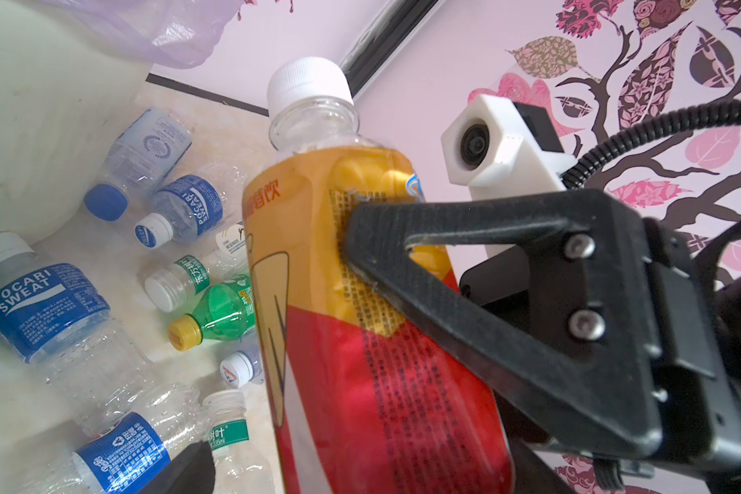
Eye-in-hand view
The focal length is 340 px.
Estimate from the photo: is the Pocari Sweat bottle at pixel (x=47, y=310) within 60 cm of the gripper's fingertips in a straight line?
Yes.

quick one: does the green bottle at pixel (x=221, y=318) move right or left to get to the Pocari Sweat bottle at pixel (x=47, y=310)?
left

If the gripper picked up the green bottle at pixel (x=221, y=318), would it bring it closer to the camera or farther from the camera to place it at the Pocari Sweat bottle at pixel (x=47, y=310)?
closer

